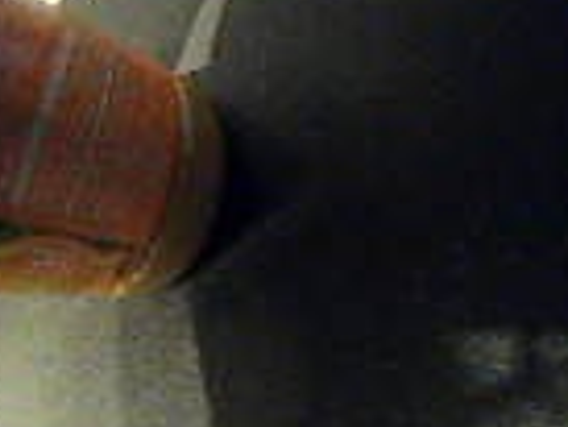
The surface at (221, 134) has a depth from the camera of 9.0 cm.
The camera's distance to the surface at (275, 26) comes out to 9.2 cm.
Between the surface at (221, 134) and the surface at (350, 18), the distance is 4.8 cm.
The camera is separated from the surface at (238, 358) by 7.3 cm.
